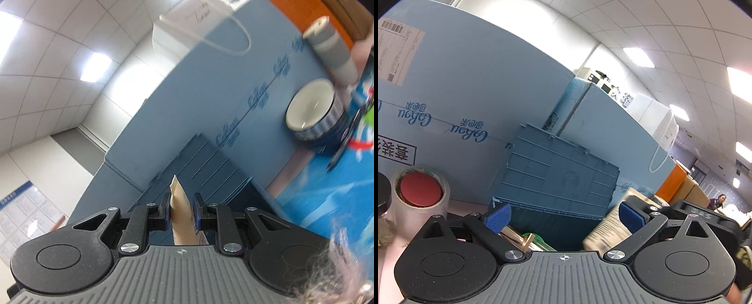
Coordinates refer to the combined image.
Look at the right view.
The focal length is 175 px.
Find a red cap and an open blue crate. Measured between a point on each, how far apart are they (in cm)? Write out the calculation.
Red cap: pixel (420, 194), depth ~ 15.9 cm
Open blue crate: pixel (560, 173), depth ~ 24.2 cm
Difference in the image plane ~ 17.6 cm
Depth difference = 24.2 - 15.9 = 8.3 cm
Total distance = sqrt(difference in the image plane**2 + depth difference**2) = sqrt(17.6**2 + 8.3**2) = 19.5 cm
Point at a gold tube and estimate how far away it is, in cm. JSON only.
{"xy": [518, 236], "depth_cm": 19.8}
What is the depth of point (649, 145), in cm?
36.3
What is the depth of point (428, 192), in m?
0.17
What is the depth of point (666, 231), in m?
0.08
